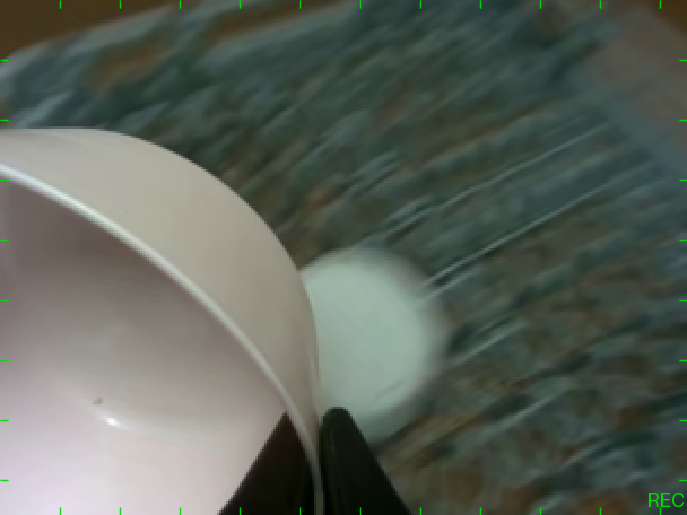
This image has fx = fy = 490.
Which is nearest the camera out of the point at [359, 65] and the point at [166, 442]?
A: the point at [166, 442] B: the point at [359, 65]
A: the point at [166, 442]
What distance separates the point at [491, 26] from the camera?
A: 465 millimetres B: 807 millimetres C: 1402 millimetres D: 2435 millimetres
A: 465 millimetres
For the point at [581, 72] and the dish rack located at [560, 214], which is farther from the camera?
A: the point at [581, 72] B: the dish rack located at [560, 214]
A: the point at [581, 72]
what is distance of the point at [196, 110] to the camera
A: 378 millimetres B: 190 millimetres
A: 378 millimetres
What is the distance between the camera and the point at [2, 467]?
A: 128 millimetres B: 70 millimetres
A: 128 millimetres
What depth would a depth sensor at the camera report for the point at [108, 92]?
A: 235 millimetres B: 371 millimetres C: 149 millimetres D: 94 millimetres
B: 371 millimetres
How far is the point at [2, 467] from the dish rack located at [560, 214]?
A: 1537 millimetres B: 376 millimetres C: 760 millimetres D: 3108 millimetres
B: 376 millimetres
